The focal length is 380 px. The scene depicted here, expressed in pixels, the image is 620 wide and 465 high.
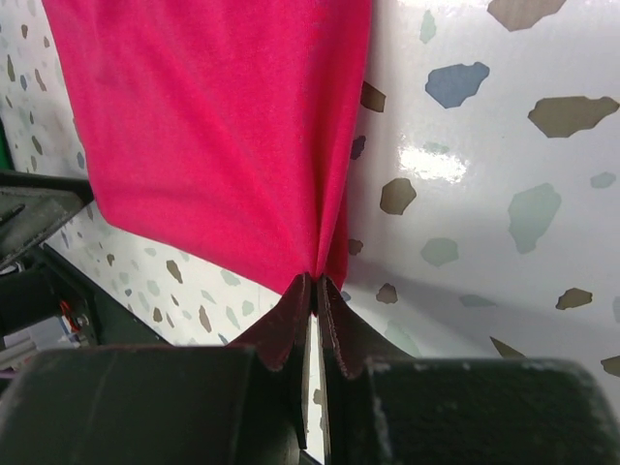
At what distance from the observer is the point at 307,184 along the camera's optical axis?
0.140m

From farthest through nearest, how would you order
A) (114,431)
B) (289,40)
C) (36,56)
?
1. (36,56)
2. (289,40)
3. (114,431)

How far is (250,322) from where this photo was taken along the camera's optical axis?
0.745 ft

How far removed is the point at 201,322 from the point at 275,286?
0.360ft

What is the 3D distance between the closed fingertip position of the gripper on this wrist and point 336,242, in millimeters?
20

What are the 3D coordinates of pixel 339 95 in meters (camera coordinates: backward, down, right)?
(-0.129, -0.048, 0.007)

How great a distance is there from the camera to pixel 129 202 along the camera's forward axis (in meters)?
0.248

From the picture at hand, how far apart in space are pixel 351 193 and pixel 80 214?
0.306 m

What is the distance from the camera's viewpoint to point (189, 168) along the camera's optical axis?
19.4 centimetres

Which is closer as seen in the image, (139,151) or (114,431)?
(114,431)

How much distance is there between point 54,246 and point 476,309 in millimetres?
474

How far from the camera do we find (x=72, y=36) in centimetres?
22.7

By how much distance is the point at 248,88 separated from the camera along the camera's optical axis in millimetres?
152

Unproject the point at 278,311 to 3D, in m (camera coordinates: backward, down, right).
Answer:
(-0.104, 0.020, -0.011)

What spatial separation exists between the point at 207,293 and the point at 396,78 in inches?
7.09

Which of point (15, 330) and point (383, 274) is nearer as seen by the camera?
point (383, 274)

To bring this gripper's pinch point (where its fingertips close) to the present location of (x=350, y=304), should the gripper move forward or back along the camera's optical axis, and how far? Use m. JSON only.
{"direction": "back", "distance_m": 0.039}

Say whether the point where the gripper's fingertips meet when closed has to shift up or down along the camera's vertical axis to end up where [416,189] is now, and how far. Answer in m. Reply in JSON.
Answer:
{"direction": "up", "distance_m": 0.035}

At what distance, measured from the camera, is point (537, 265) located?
0.116m

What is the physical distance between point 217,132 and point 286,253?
0.210ft

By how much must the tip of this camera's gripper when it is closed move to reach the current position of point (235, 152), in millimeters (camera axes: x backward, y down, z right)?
(-21, -56, -35)

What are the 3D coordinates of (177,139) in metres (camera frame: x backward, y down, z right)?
(-0.193, -0.051, -0.071)

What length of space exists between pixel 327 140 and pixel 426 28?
1.83 inches

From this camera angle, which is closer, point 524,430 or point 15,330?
point 524,430

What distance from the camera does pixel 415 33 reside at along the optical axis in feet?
0.380

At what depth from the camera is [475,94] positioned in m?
0.111

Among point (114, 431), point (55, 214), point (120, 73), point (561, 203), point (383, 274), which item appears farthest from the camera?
point (55, 214)
